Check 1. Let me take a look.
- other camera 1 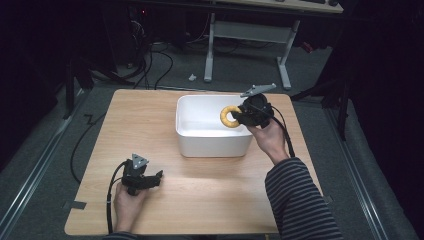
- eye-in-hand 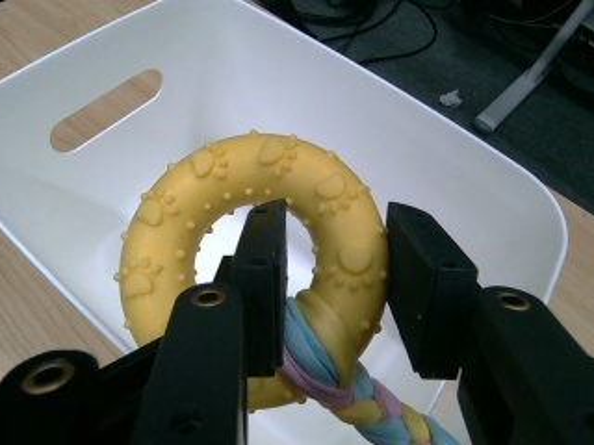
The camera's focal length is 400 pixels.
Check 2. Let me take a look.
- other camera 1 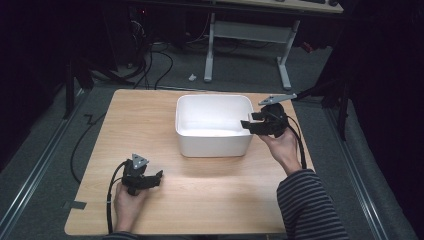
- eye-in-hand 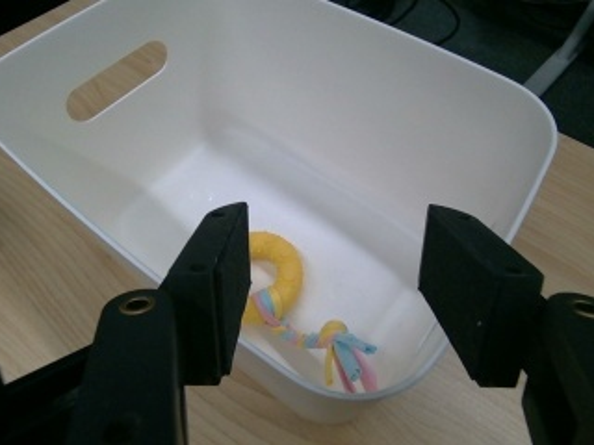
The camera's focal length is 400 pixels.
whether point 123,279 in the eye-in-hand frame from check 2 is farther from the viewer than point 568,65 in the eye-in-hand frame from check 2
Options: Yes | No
No

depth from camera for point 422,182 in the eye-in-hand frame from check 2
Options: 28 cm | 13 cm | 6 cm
28 cm

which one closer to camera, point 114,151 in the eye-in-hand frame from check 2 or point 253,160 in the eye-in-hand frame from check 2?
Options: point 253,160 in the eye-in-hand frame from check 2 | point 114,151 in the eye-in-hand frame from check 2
point 114,151 in the eye-in-hand frame from check 2

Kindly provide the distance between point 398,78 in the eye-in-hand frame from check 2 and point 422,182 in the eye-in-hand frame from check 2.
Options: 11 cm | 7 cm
7 cm

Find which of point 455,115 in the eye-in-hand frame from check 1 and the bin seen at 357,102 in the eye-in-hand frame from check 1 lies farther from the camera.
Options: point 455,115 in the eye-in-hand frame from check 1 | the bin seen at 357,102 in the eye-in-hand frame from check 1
point 455,115 in the eye-in-hand frame from check 1

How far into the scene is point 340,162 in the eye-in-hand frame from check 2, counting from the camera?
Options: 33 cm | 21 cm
33 cm

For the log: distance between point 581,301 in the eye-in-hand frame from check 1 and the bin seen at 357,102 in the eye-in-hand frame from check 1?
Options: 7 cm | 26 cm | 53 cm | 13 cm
26 cm

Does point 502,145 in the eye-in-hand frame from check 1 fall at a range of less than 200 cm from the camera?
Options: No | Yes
Yes

